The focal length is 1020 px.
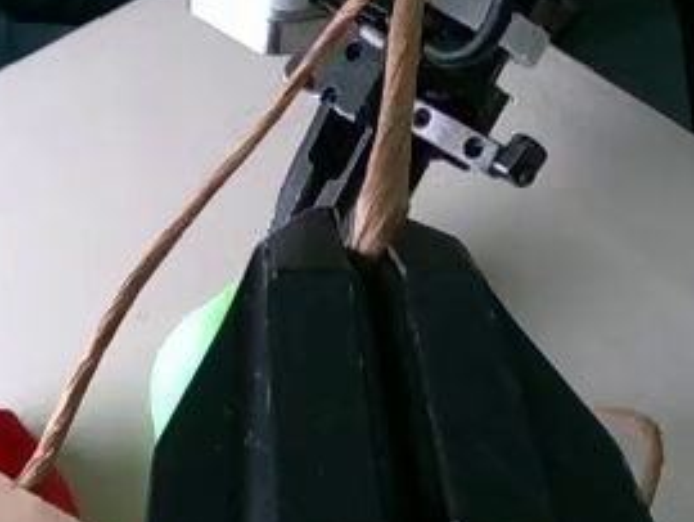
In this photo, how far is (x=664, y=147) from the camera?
357mm

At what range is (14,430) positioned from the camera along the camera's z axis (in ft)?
1.02

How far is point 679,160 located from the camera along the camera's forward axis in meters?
0.35

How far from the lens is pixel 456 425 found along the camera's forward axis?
0.223 ft

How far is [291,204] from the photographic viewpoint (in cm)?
29.0

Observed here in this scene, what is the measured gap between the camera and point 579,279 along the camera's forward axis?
32.9 cm

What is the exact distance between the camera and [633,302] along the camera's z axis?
12.44 inches

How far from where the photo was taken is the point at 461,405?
0.07m

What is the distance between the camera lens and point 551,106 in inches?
15.44
